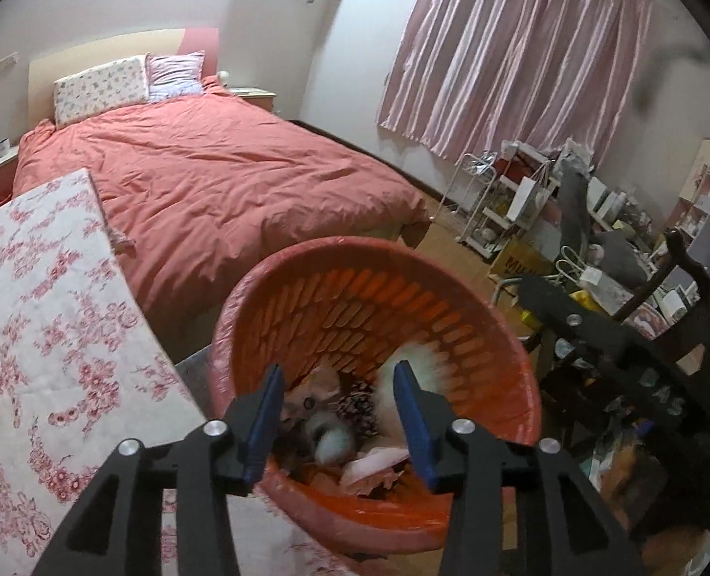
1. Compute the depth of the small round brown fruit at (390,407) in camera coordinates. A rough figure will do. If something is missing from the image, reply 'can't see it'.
can't see it
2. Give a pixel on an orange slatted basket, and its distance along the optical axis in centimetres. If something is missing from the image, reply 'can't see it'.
(440,273), 31cm
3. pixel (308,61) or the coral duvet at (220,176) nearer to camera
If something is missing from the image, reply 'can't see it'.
The coral duvet at (220,176)
